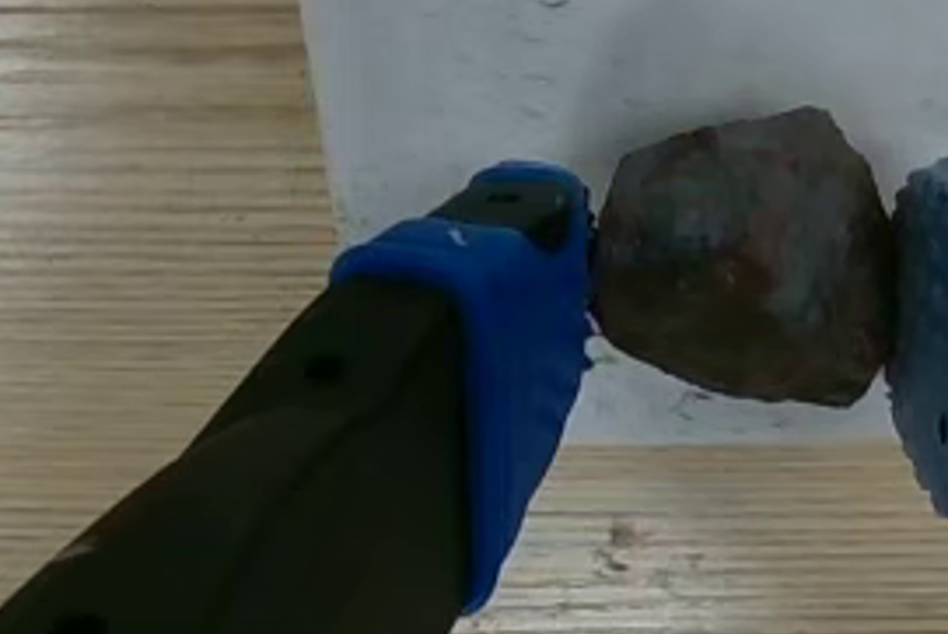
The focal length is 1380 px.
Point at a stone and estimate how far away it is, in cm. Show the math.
Location: (739, 229)
Edges: (596, 255), (893, 255)
Size in the image = 893 − 596 = 297 px
Actual size ≈ 2.9 cm
Depth = focal length × actual size / size in the image = 1380 × 2.9 / 297 = 13.5 cm
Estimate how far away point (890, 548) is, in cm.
16.2
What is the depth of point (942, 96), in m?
0.118
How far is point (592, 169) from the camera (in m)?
0.126
